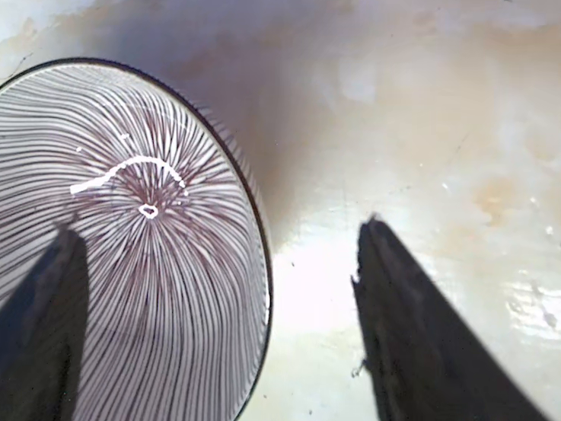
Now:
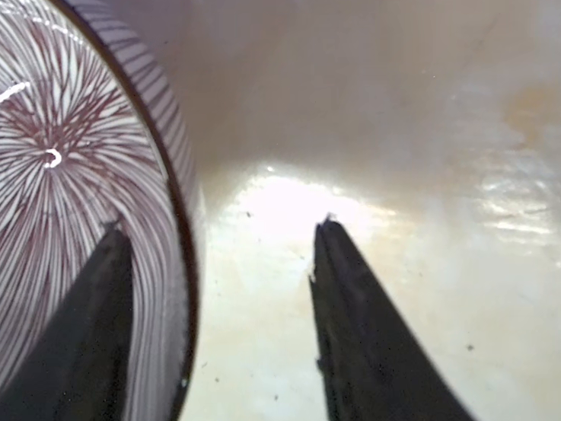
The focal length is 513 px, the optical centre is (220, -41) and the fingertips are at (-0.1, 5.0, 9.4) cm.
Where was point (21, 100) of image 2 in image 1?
[133, 168]
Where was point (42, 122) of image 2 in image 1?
[147, 185]
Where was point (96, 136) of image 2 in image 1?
[186, 198]
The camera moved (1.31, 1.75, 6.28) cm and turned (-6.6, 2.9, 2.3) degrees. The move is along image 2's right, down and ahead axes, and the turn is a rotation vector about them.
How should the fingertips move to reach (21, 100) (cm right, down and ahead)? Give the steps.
Match in image 1: (133, 168)
Lens distortion: small
Without the rotation = (133, 168) rotated by (6.6, -2.9, -2.3) degrees = (117, 107)
Disparity in x = 117 - 21 = 96 px
Pixels from centre = 117 - 220 = -103 px
Depth = (focal length · move right - pixels from centre · move ahead) / disparity = (513 · 1.31 - (-103) · 6.28) / 96 = (672.03 - (-646.84)) / 96 = 1318.87 / 96 = 13.7 cm
Right of the camera ≈ -5.3 cm
Down from the camera ≈ 3.5 cm
From the fingertips = (right, down, depth) - fingertips = (-5.3, 3.5, 13.7) - (-0.1, 5.0, 9.4) = (-5.2, -1.5, 4.3) cm
If I closed now, would that point be between the fingertips? no
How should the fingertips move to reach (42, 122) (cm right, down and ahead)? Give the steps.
Match in image 1: (147, 185)
Lens distortion: small
Without the rotation = (147, 185) rotated by (6.6, -2.9, -2.3) degrees = (132, 122)
Disparity in x = 132 - 42 = 90 px
Pixels from centre = 132 - 220 = -88 px
Depth = (focal length · move right - pixels from centre · move ahead) / disparity = (513 · 1.31 - (-88) · 6.28) / 90 = (672.03 - (-552.64)) / 90 = 1224.67 / 90 = 13.6 cm
Right of the camera ≈ -4.7 cm
Down from the camera ≈ 4.0 cm
From the fingertips = (right, down, depth) - fingertips = (-4.7, 4.0, 13.6) - (-0.1, 5.0, 9.4) = (-4.6, -1.0, 4.2) cm
If I closed now, would that point be between the fingertips? no
